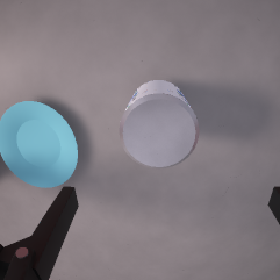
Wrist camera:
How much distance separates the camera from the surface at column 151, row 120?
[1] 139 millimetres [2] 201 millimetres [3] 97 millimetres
[2]
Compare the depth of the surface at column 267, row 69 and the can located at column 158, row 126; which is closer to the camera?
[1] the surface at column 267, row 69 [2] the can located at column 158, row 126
[2]
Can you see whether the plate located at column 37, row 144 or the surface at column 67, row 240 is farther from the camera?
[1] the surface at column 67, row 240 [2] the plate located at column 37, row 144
[1]
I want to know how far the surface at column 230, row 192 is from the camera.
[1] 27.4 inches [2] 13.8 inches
[2]
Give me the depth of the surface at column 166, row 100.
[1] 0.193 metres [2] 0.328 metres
[1]
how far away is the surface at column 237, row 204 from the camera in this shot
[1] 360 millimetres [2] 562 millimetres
[1]
